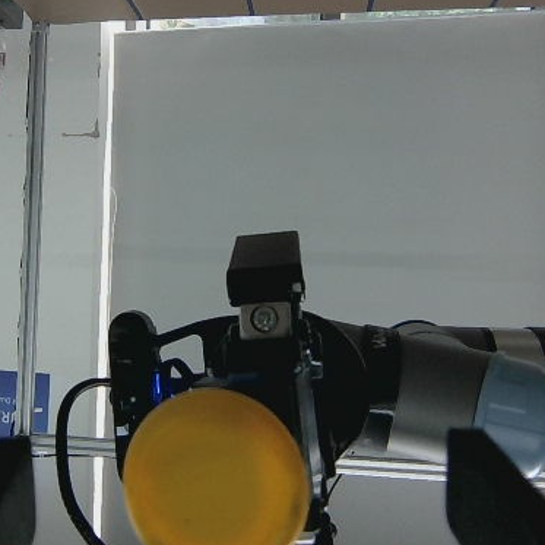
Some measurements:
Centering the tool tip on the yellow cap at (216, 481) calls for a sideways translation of 0.6 cm left.
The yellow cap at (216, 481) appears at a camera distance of 12.5 cm.
